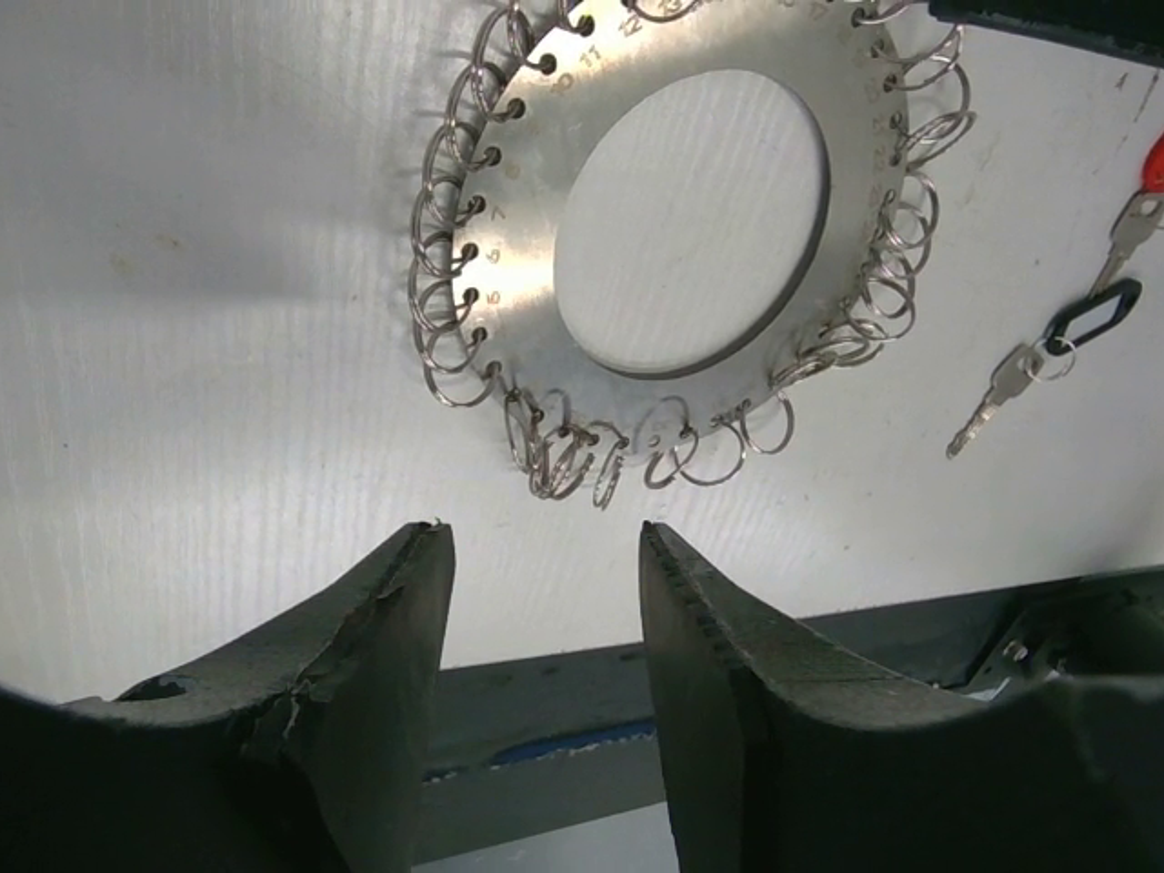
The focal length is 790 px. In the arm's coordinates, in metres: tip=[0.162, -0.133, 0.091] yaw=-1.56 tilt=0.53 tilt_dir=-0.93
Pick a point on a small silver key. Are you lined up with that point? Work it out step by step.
Small silver key: at (1141, 219)
Where the gripper would land: (442, 402)
Error right in the picture ≈ 0.239 m
Error up in the picture ≈ 0.019 m
Picture right, in the arm's axes = (cos(yaw), sin(yaw)) = (cos(-1.56), sin(-1.56)) = (0.011, -1.000)
Picture up, in the arm's axes = (-sin(yaw), cos(yaw)) = (1.000, 0.011)
Move = error right × picture right + error up × picture up = 0.239 × (0.011, -1.000) + 0.019 × (1.000, 0.011) = (0.022, -0.239) m
New position = tip + move = (0.162, -0.133) + (0.022, -0.239) = (0.184, -0.372) m
Distance to move = √(0.022² + (-0.239)²) = 0.240 m
Lined up (within 0.02 m)? 0.240 ≥ 0.02, so no
